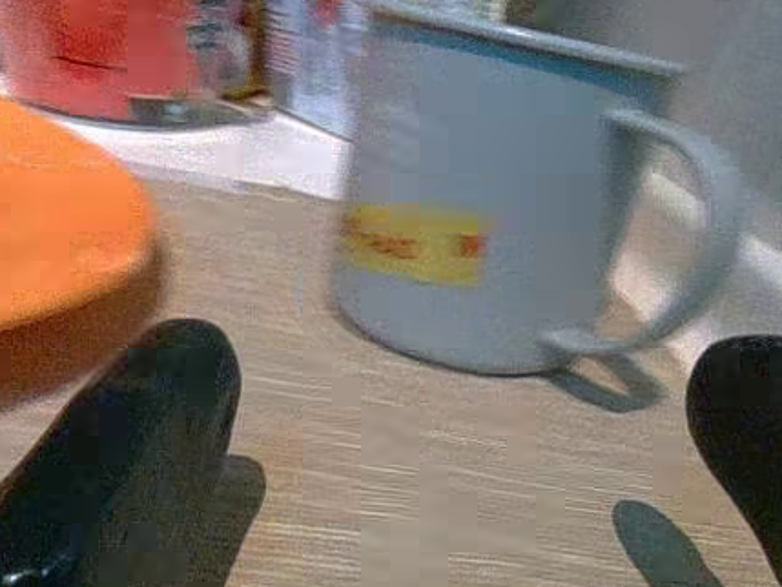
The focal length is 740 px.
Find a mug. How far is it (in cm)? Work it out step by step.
Position in the image: (493, 192)
Edge pixels: (349, 169), (736, 249)
Size in pixels = √((736 − 349)² + (249 − 169)²) = 395 px
Physical size ≈ 8.8 cm
Depth = focal length × physical size ÷ size in pixels = 740 × 8.8 ÷ 395 = 16.5 cm
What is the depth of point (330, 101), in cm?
39.0
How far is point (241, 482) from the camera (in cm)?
12.2
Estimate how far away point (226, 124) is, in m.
0.380
